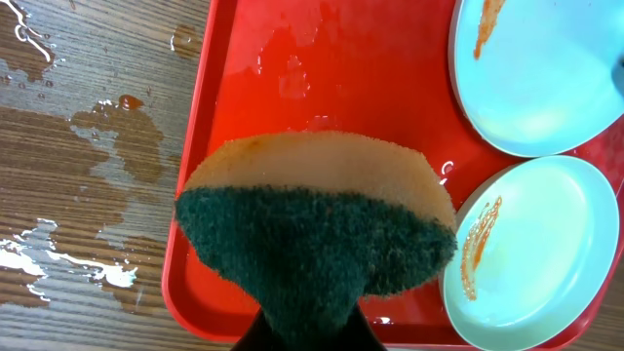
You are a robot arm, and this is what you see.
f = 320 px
is the sponge near (x=312, y=224) behind pixel (x=603, y=47) depth-wise
No.
Are the camera and pixel (x=553, y=240) separated by more than 200 millimeters?
Yes.
What's the distance from my viewpoint to pixel (x=32, y=160), in mm? Number only.
184
